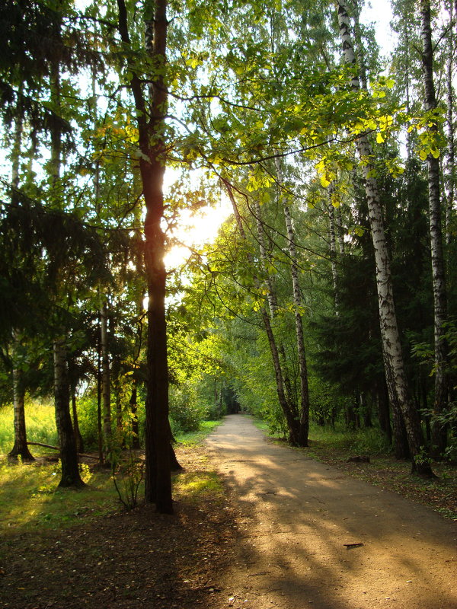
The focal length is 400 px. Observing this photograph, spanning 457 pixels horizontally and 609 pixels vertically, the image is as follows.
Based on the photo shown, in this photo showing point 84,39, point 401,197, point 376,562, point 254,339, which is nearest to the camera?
point 376,562

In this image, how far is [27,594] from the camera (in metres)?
3.69

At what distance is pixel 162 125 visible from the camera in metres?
5.31

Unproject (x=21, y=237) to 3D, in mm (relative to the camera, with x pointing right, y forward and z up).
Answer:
(-2141, 4188, 690)

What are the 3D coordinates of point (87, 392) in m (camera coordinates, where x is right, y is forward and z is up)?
(-4.19, 12.05, -2.62)

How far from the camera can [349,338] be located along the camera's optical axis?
1443 cm

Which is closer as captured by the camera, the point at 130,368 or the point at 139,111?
the point at 139,111

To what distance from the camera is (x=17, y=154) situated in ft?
17.8

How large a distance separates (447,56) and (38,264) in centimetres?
1981

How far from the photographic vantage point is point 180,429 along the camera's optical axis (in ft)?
81.9

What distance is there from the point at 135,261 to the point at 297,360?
11.9 m

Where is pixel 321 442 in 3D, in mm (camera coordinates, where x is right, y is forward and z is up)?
(3819, 16688, -5705)

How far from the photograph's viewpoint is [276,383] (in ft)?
57.6

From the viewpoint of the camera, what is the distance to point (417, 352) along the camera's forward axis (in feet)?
25.1

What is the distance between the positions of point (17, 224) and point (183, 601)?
394cm

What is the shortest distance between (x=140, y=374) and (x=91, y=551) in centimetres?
617

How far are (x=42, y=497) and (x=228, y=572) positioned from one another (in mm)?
5104

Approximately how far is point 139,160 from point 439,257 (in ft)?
23.4

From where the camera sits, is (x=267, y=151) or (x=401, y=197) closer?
(x=267, y=151)

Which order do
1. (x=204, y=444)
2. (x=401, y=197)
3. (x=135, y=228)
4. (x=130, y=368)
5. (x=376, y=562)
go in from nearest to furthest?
(x=376, y=562) → (x=135, y=228) → (x=130, y=368) → (x=401, y=197) → (x=204, y=444)

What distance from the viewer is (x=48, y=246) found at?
14.4 feet

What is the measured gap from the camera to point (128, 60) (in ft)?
18.5

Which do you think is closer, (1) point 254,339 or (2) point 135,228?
(2) point 135,228
